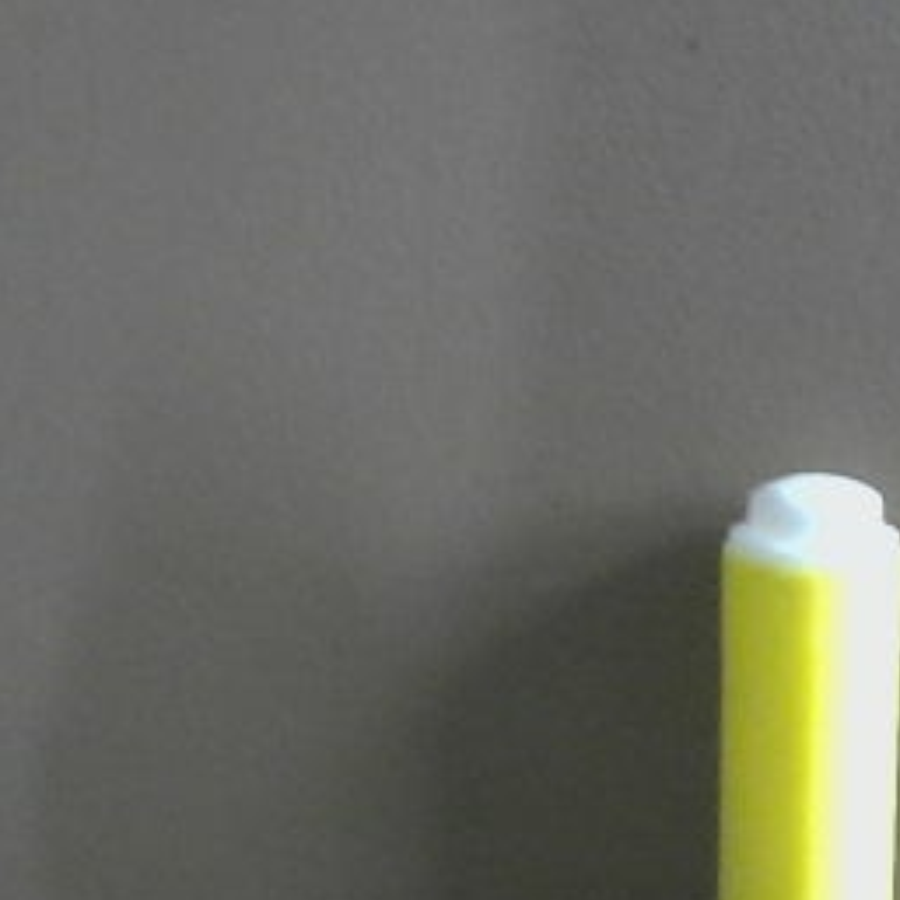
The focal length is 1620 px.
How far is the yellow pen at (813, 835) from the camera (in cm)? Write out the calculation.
Actual span ≈ 1.5 cm
Endpoints: (723, 834), (891, 836)
Apparent span = √((891 − 723)² + (836 − 834)²) = 168 px
Distance = focal length × actual span ÷ apparent span = 1620 × 1.5 ÷ 168 = 14.5 cm
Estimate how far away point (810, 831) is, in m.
0.14
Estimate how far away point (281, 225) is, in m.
0.15
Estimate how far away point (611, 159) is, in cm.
15.0
